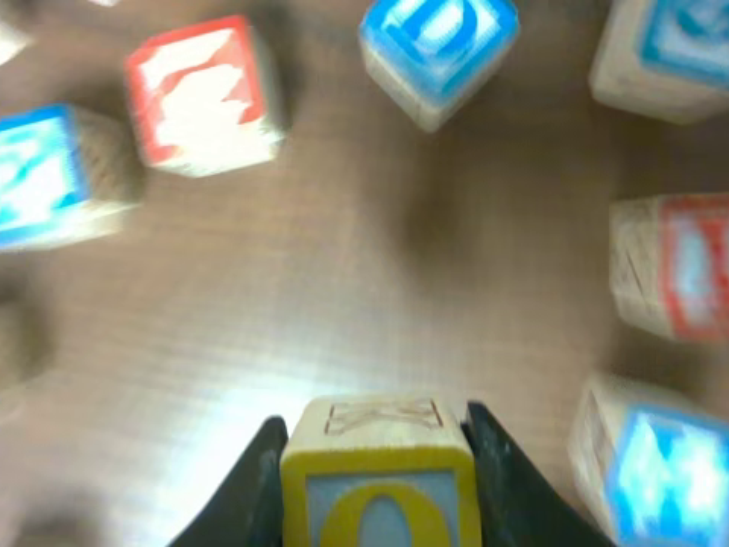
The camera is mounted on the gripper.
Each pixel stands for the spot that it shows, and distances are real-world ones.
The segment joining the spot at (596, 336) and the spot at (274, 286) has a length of 0.108 m.
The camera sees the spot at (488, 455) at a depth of 0.073 m.
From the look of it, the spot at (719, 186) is 0.156 m from the camera.
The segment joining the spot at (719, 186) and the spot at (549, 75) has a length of 0.064 m.
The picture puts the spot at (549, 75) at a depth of 0.156 m.
